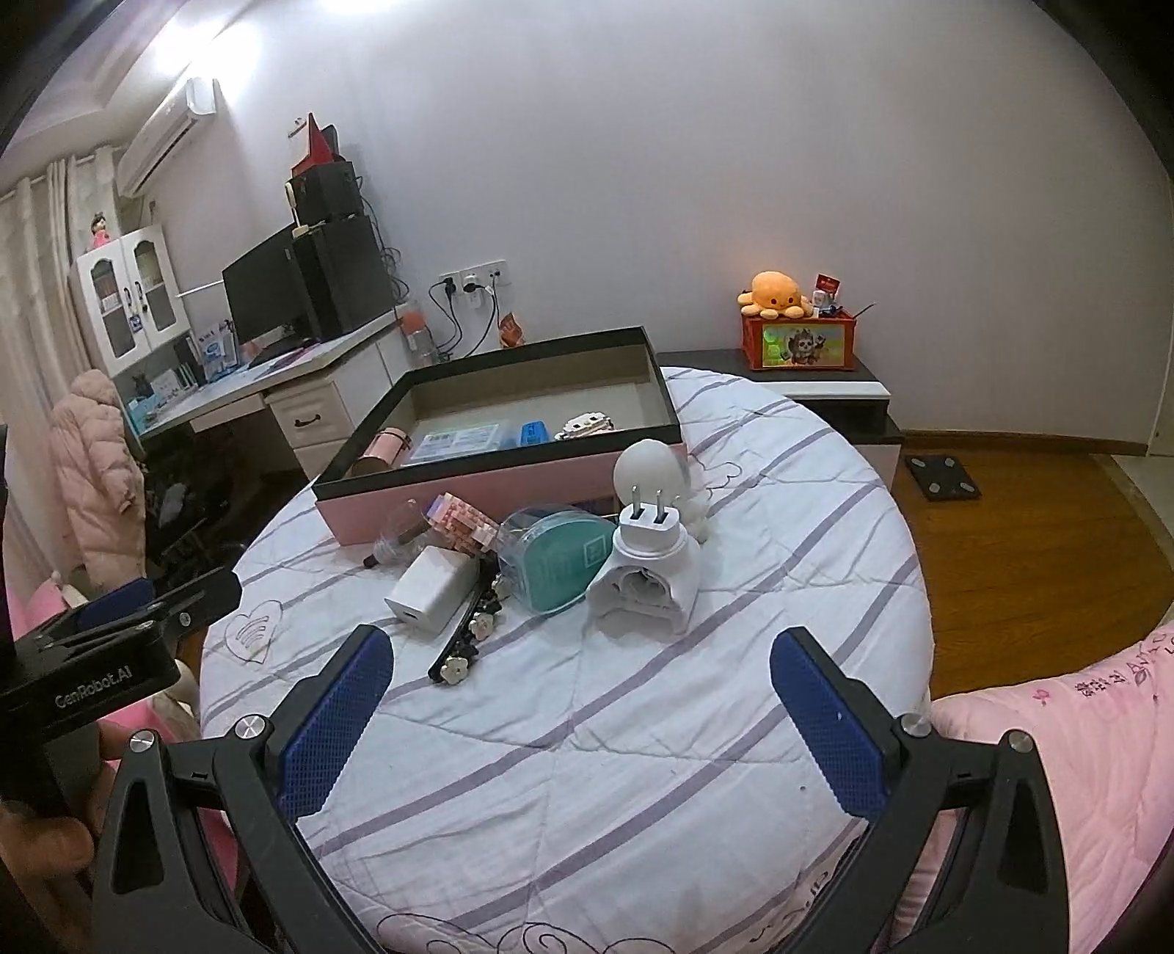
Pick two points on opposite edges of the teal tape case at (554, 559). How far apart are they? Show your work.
Real span ≈ 5.6 cm
Endpoints: (554, 511), (556, 611)
Span in pixels = √((556 - 554)² + (611 - 511)²) = 100 px
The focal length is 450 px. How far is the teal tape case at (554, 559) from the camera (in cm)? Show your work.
Distance = focal length × real span / span in pixels = 450 × 5.6 / 100 = 25.2 cm
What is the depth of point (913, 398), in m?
1.295
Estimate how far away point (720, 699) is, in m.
0.184
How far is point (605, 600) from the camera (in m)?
0.237
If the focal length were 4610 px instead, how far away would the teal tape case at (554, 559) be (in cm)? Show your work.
Distance = focal length × real span / span in pixels = 4610 × 5.6 / 100 = 258.2 cm
